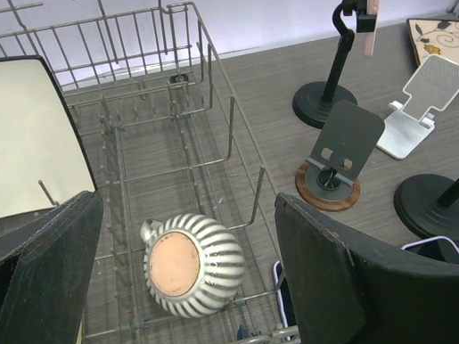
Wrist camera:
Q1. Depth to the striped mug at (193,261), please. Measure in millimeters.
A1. 320 mm

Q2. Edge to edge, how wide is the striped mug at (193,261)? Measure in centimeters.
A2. 10.0 cm

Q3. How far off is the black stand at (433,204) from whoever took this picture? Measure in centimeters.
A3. 47.2 cm

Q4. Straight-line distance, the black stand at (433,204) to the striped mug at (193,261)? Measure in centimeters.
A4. 36.1 cm

